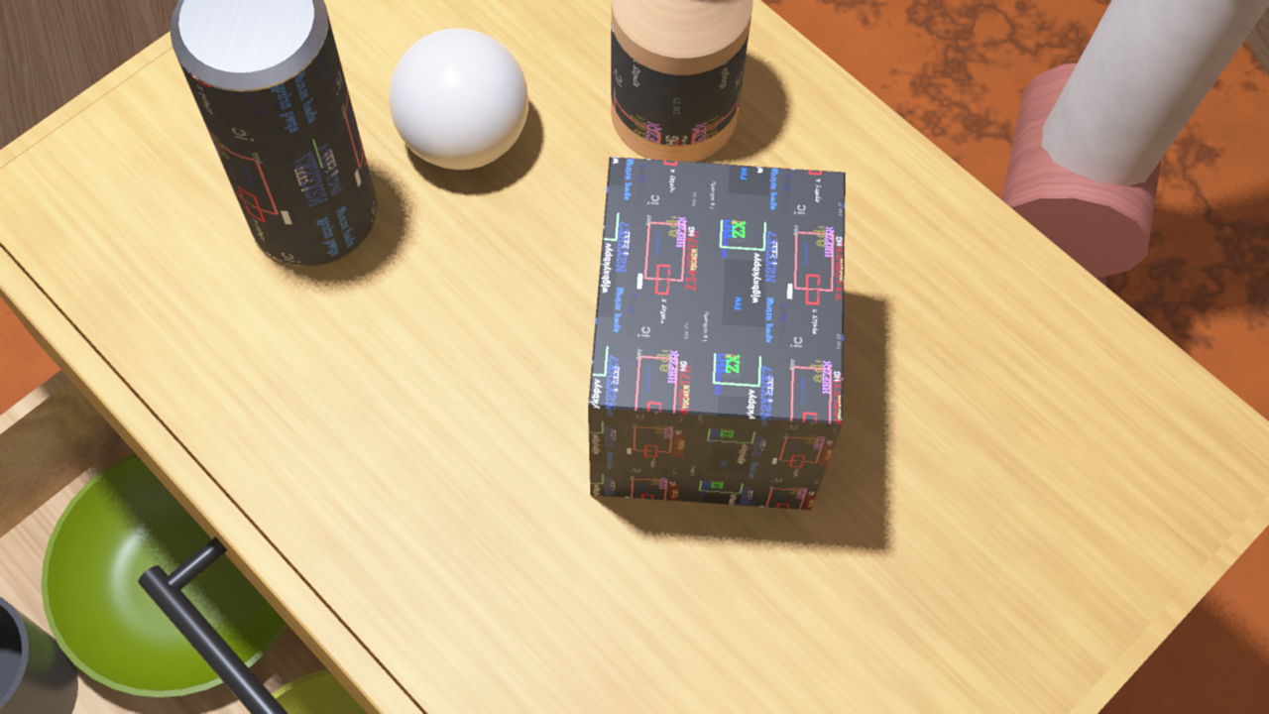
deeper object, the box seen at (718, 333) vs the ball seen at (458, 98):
the ball
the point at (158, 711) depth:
798 mm
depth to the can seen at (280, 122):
540 mm
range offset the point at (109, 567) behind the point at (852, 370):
199 mm
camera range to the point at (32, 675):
739 mm
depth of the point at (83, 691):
802 mm
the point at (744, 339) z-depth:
529 mm
